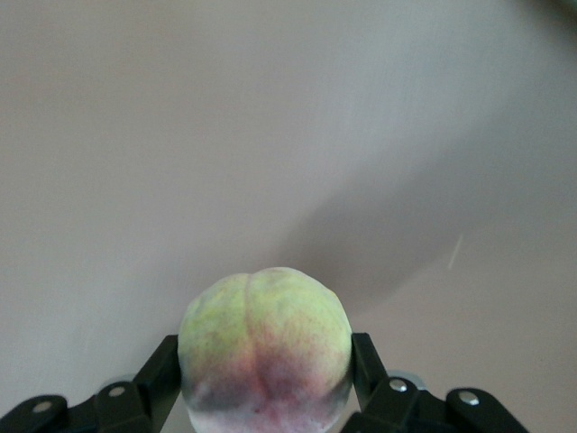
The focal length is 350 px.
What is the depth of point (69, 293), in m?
0.249
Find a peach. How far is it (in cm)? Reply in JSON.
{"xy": [265, 334], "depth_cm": 12.4}
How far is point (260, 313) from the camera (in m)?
0.128
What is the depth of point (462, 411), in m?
0.095
